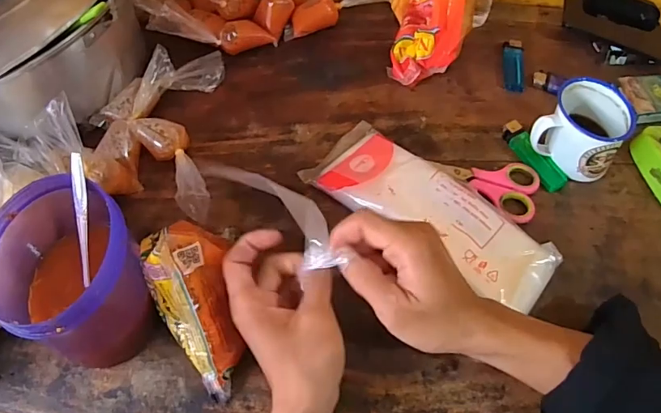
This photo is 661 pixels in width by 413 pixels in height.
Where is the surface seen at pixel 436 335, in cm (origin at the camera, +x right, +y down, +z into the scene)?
(6.6, 7.9, 29.9)

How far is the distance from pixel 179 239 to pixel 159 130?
179mm

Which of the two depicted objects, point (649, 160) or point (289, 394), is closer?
point (289, 394)

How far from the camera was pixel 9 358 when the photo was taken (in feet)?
1.205

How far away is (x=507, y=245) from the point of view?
0.376 metres

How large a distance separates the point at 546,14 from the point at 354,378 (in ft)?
1.655

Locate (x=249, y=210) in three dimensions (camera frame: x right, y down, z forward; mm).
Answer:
(-71, 4, 435)

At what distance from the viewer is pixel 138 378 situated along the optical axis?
1.176ft

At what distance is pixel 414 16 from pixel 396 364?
0.367m

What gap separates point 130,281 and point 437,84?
0.354 m

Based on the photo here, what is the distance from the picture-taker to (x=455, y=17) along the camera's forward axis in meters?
0.471

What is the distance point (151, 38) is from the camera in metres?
0.534

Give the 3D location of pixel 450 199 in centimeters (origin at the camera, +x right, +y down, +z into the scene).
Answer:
(9.7, -0.6, 39.7)

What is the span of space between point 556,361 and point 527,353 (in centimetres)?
2.3

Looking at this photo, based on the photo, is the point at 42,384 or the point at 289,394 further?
the point at 42,384

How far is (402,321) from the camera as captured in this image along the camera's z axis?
0.299 meters

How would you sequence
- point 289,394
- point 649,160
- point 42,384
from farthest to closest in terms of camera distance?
point 649,160
point 42,384
point 289,394

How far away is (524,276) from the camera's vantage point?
1.205 feet

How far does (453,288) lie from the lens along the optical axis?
11.86 inches

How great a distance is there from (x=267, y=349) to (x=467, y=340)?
12.6 cm

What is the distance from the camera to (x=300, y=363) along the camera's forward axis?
29.3 cm

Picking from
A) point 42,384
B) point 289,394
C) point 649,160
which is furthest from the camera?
point 649,160
